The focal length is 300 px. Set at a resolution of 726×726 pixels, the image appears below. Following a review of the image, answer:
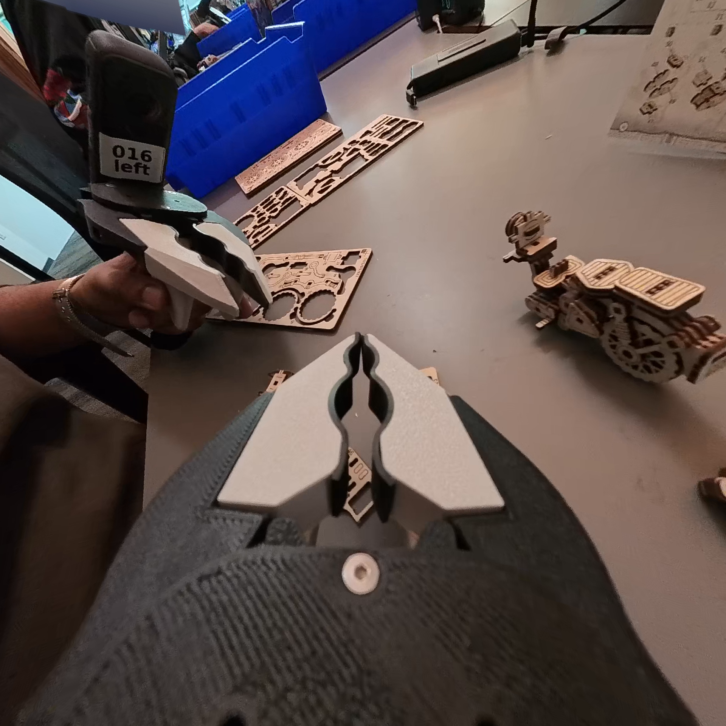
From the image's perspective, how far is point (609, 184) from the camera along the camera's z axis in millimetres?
214

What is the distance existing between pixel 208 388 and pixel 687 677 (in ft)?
0.957

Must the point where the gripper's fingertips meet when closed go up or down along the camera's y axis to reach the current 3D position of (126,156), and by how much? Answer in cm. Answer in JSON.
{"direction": "up", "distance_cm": 13.3}

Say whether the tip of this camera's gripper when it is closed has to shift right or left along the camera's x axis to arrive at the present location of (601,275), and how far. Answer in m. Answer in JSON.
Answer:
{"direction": "right", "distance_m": 0.104}

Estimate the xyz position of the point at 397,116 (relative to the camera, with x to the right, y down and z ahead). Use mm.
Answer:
(46, -326, 403)

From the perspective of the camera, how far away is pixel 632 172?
0.212 metres

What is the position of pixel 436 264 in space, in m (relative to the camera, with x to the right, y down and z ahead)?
(0.057, -0.076, 0.234)

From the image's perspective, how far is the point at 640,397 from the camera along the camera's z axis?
0.463ft

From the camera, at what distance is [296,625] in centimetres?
4.4

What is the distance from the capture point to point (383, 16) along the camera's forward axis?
63.5cm

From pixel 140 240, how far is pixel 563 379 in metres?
0.249

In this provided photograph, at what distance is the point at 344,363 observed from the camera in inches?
4.29

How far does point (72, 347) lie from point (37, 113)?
4.339ft

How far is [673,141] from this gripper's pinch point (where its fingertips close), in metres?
0.253

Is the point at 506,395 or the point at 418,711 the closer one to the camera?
the point at 418,711

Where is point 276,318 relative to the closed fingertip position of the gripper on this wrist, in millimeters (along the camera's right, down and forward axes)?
(-76, -24, 116)

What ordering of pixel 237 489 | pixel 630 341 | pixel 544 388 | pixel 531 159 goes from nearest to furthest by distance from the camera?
pixel 237 489 → pixel 630 341 → pixel 544 388 → pixel 531 159

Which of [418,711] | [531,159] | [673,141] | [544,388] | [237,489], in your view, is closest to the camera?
[418,711]

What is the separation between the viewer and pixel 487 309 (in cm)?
19.7

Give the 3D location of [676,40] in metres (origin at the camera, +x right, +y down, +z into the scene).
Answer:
(0.189, -0.194, 0.183)

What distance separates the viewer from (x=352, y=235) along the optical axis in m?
0.295

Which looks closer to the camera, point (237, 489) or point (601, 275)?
point (237, 489)

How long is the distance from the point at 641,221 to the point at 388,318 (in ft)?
0.549

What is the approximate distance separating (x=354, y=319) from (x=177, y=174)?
448 millimetres

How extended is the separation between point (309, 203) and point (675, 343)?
34.9 centimetres

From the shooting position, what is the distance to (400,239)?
26.6 cm
